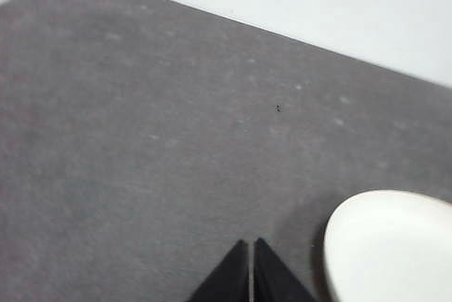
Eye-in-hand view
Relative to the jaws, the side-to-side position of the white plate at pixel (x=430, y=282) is 0.13 m to the right.
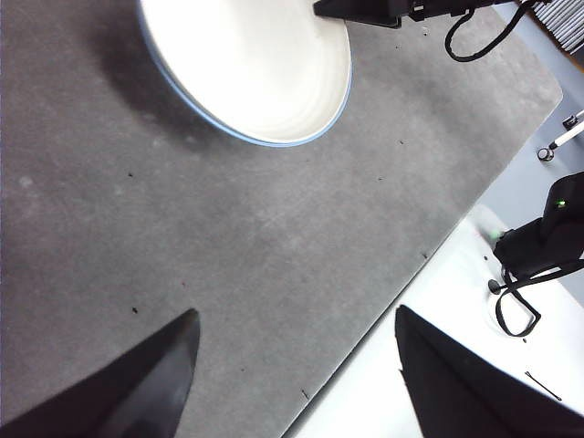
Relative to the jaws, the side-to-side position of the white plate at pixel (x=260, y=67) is 0.04 m to the left.
